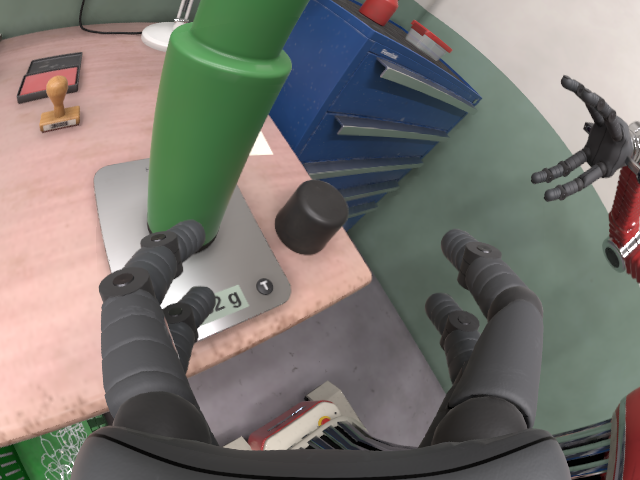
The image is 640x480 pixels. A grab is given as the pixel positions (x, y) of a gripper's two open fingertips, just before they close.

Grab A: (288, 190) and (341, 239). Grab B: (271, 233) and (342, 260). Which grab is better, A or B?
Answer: A

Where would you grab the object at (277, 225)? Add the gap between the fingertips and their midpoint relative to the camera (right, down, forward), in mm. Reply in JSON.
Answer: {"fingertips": [[282, 193], [340, 240]], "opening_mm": 90, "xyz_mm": [-10, -27, 341]}

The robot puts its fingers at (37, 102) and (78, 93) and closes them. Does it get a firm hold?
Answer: Yes

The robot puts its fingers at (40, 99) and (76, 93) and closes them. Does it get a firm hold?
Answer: Yes

